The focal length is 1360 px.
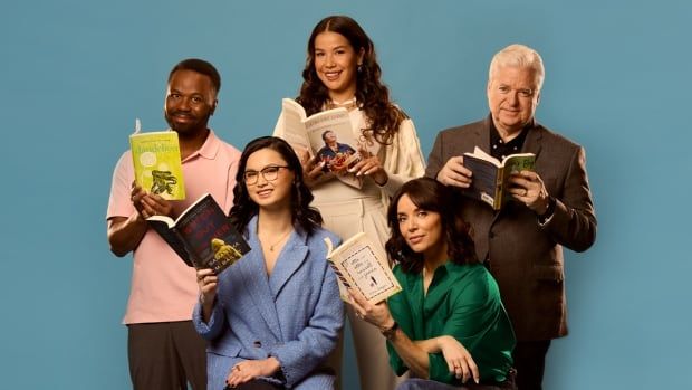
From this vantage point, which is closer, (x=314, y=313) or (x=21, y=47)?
(x=314, y=313)

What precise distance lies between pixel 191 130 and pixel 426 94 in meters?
1.57

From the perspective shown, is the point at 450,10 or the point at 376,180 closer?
the point at 376,180

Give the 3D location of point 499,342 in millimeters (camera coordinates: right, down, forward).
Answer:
(508, 488, 4512)

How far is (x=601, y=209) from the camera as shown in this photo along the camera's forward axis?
6164 millimetres

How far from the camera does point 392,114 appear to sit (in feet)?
16.6

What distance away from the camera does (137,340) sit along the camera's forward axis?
4980mm

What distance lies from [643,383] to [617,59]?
147 centimetres

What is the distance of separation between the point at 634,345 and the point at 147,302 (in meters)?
2.38

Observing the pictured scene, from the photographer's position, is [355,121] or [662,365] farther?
[662,365]

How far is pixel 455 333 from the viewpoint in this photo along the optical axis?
14.6 feet

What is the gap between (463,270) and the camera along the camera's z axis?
14.9 ft

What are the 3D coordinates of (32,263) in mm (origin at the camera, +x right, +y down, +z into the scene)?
(-1497, 326, 6516)

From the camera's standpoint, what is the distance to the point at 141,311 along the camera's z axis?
16.3 feet

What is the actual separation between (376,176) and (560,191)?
2.17 ft

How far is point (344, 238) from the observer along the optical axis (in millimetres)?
4996

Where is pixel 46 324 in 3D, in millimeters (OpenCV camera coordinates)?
(-1430, 618, 6504)

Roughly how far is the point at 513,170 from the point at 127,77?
2.59 meters

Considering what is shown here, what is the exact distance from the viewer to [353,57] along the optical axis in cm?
504

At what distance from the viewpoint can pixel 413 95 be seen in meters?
6.25

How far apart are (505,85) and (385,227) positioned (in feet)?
2.38
